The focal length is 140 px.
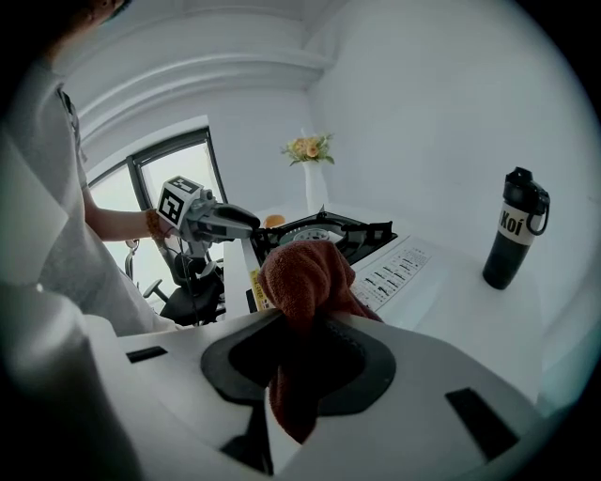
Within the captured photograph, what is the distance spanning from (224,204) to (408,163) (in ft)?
3.199

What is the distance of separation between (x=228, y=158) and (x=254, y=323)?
1.401m

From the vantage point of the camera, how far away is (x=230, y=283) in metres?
0.307

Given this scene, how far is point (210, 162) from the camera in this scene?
4.020ft

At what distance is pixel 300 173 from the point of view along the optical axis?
1.420 meters

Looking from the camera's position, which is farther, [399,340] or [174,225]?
[174,225]

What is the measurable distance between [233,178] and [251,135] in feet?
1.426

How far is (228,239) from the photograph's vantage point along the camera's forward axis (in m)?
0.259

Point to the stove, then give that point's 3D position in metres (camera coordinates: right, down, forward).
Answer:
[325, 230], at (0.050, -0.018, 0.277)

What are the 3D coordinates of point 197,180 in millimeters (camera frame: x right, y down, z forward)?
(-1084, -622, 1242)

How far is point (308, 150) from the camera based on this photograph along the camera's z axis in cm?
44.0

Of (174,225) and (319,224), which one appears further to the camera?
(319,224)

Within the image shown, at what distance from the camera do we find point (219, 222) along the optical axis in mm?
236

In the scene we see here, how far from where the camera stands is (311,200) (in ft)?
1.927

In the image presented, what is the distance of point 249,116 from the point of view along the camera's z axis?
100.4cm

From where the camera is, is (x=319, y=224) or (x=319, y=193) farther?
(x=319, y=193)

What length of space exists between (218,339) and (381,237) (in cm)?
24.5

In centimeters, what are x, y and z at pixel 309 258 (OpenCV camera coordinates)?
(0.7, 1.4, 10.4)
